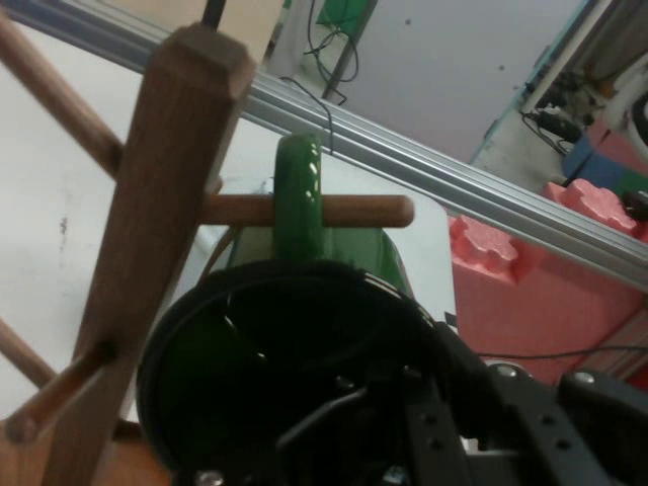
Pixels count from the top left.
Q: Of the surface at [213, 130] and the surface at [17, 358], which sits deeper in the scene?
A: the surface at [17, 358]
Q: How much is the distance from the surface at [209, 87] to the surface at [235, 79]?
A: 0.007 m
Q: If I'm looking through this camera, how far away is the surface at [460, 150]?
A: 1.281 m
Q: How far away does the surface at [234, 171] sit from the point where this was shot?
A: 0.688 m
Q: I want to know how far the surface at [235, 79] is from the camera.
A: 0.161 m
